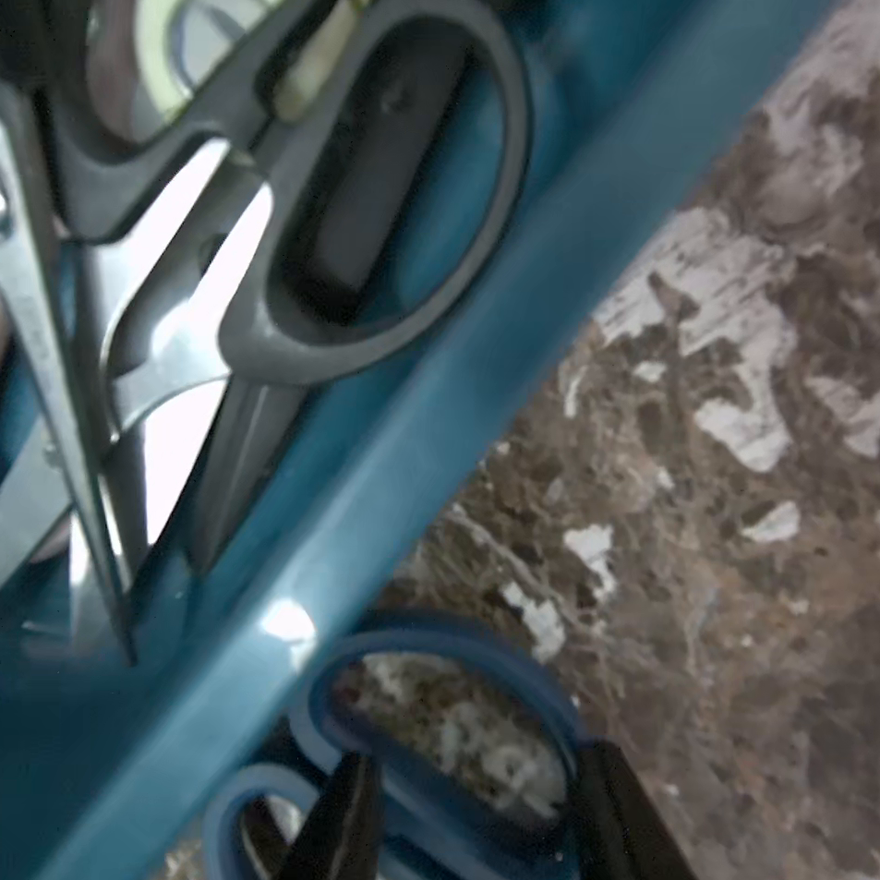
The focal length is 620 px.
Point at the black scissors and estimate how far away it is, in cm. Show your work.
Position in the image: (249, 326)
Edges: (55, 171), (522, 64)
Size in the image = √((522 − 55)² + (171 − 64)²) = 479 px
Physical size ≈ 5.8 cm
Distance = focal length × physical size / size in the image = 620 × 5.8 / 479 = 7.5 cm
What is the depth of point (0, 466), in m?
0.103
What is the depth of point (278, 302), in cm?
8.0
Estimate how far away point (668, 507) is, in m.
0.102
